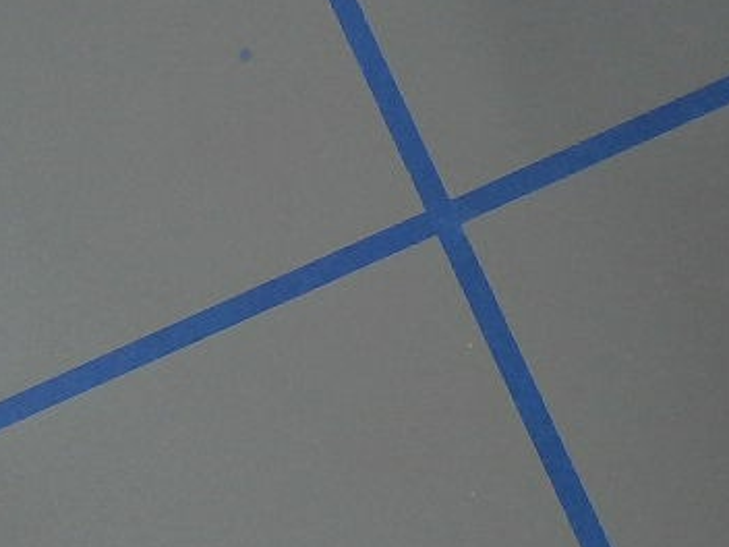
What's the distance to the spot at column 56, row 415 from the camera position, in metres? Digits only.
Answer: 0.371
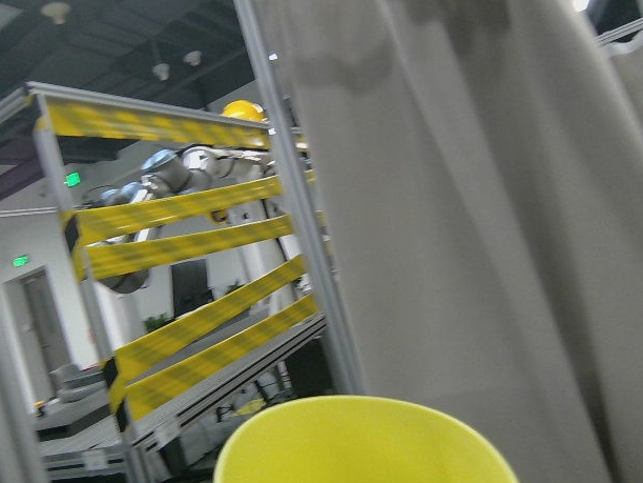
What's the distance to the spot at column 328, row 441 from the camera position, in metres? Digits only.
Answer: 0.133
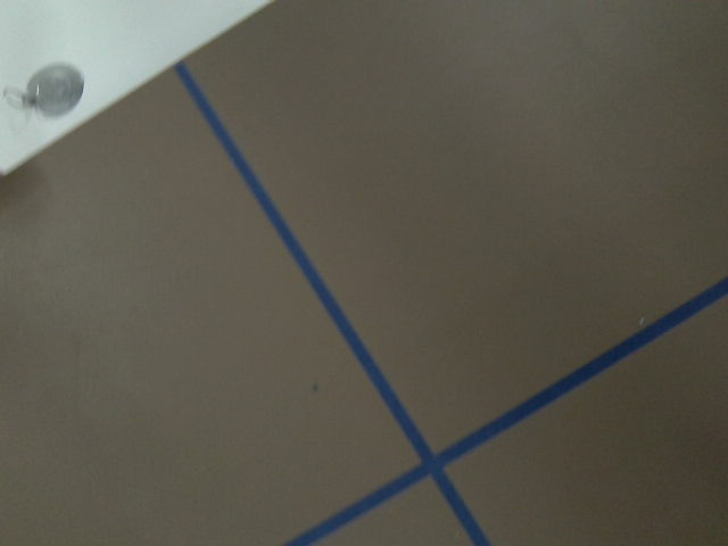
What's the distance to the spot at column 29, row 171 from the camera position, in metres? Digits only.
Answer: 0.455
